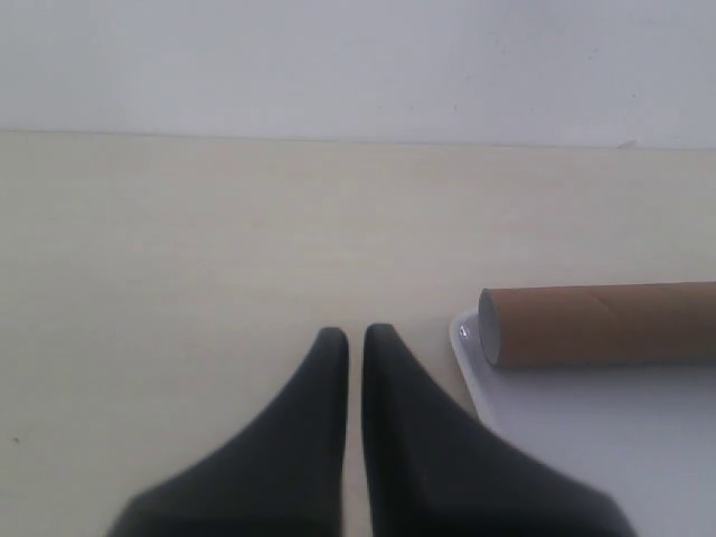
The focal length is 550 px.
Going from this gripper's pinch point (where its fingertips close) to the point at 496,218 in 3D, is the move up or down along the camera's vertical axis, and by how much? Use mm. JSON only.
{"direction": "up", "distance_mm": 55}

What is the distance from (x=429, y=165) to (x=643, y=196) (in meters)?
0.222

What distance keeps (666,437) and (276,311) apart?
9.92 inches

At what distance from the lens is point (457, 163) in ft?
2.051

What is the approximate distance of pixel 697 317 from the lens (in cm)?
32.0

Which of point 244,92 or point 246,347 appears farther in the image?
point 244,92

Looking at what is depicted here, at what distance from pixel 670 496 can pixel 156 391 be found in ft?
0.935

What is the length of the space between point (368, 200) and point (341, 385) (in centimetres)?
45.8

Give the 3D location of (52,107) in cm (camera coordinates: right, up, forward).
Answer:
(-35.3, 15.8, 64.6)

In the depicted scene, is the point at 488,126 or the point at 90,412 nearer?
the point at 90,412

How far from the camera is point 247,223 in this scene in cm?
49.9

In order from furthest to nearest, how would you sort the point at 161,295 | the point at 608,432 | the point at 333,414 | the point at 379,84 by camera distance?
the point at 379,84
the point at 161,295
the point at 608,432
the point at 333,414

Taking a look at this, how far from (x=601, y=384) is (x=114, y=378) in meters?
0.298

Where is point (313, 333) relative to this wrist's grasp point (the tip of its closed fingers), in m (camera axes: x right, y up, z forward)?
(-0.030, -0.030, 0.257)

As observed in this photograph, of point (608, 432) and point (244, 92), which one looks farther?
point (244, 92)

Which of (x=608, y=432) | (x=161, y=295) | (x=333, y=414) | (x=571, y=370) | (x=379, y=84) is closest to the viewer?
(x=333, y=414)

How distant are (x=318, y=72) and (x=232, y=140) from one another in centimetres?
13.2

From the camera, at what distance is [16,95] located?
638 millimetres

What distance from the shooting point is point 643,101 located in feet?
2.133

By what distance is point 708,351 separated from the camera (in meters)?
0.330

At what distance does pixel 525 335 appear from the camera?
31.7cm

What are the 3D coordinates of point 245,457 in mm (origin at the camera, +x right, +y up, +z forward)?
(-13, -26, 68)

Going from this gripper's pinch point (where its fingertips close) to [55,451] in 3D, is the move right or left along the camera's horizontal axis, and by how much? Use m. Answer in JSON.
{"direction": "left", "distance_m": 0.161}

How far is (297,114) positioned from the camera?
0.653 metres

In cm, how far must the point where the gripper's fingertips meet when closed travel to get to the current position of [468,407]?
22.6

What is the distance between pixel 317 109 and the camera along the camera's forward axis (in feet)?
2.133

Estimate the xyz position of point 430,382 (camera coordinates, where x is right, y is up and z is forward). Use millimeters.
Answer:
(12, -23, 90)
